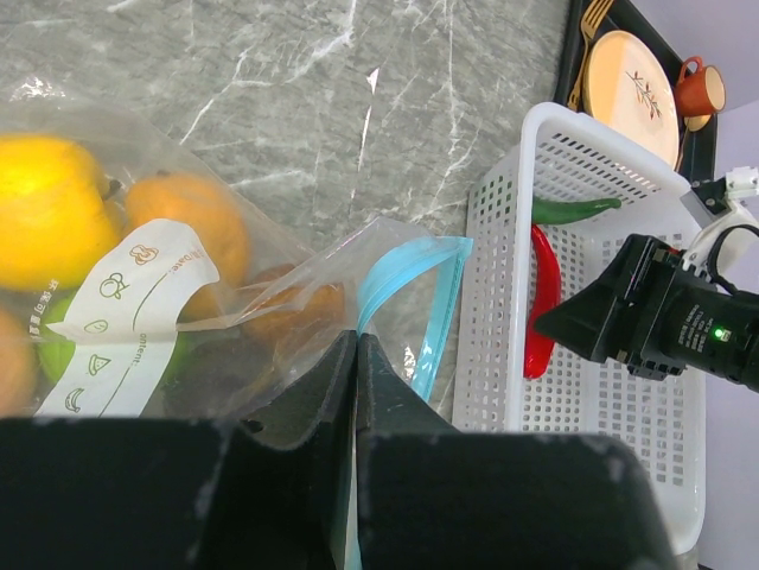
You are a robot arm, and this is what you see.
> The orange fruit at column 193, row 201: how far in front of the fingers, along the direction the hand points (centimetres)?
Approx. 12.5 cm.
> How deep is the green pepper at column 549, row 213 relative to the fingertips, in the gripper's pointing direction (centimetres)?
Approx. 27.3 cm.
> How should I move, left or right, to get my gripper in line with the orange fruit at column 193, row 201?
Left.
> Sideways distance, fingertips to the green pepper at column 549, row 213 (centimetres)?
Right: 17.4 cm.
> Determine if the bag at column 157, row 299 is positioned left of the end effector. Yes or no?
Yes.
